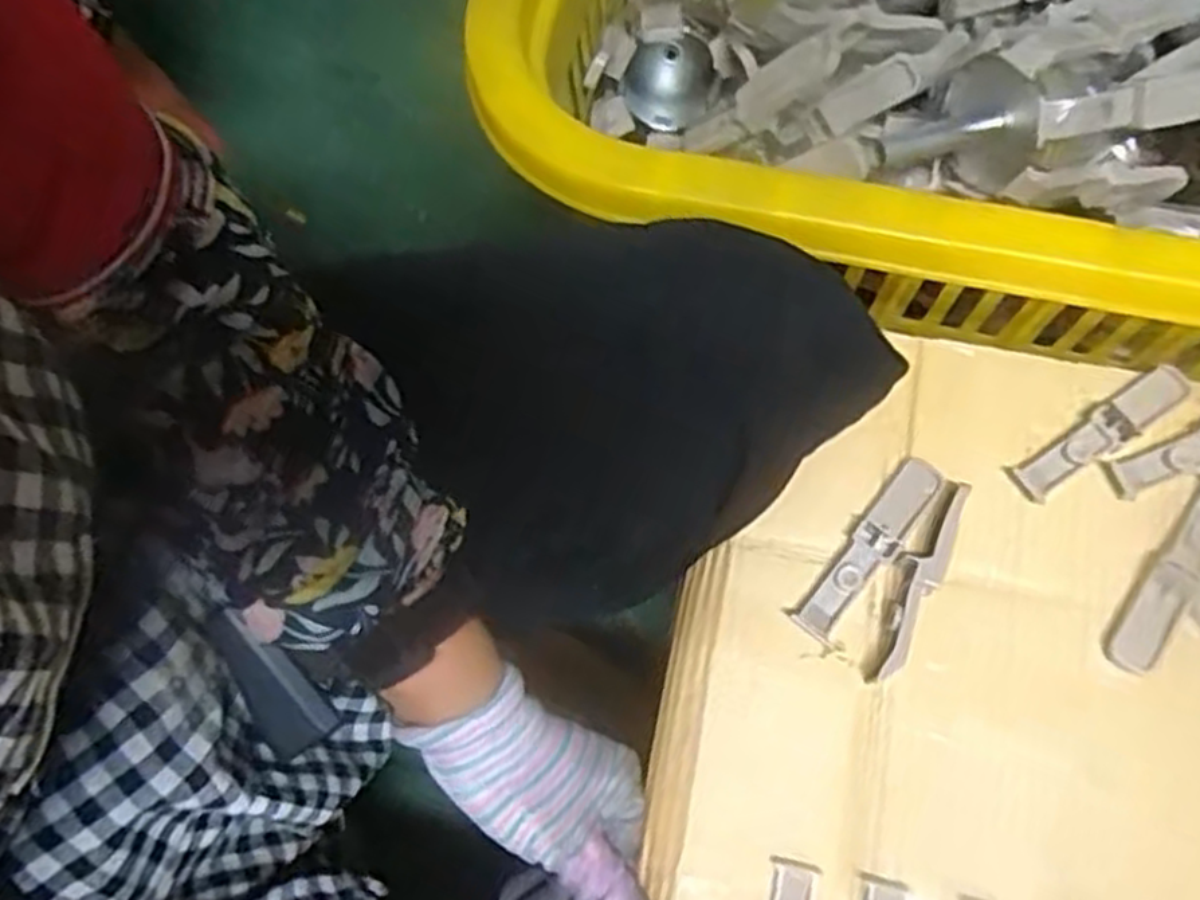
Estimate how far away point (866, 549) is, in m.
0.43
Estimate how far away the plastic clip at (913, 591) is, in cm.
42.3
